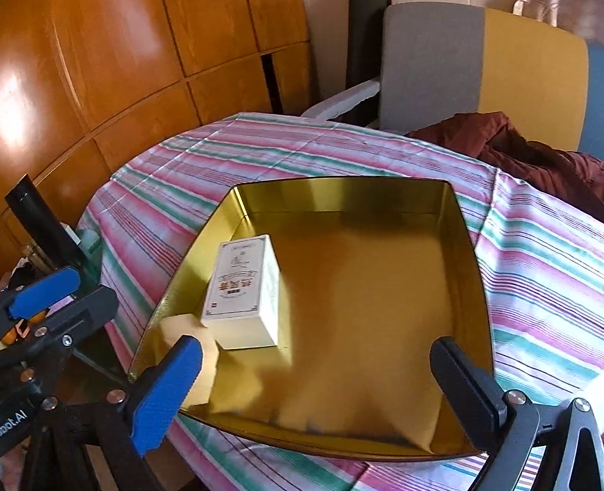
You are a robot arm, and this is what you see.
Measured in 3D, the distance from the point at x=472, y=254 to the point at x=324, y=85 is 142.3 centimetres.
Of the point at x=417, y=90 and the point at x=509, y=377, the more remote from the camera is the point at x=417, y=90.
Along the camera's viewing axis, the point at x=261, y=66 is 99.9 centimetres out.
